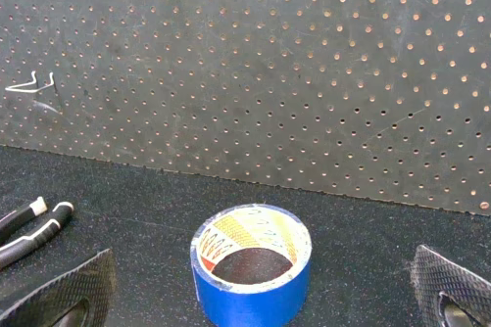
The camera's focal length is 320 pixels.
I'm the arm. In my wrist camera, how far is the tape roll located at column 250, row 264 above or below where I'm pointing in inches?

Down: 5.9in

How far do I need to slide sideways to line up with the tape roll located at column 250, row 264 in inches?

Left: 0.6in

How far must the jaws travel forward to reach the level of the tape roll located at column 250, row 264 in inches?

5.2in

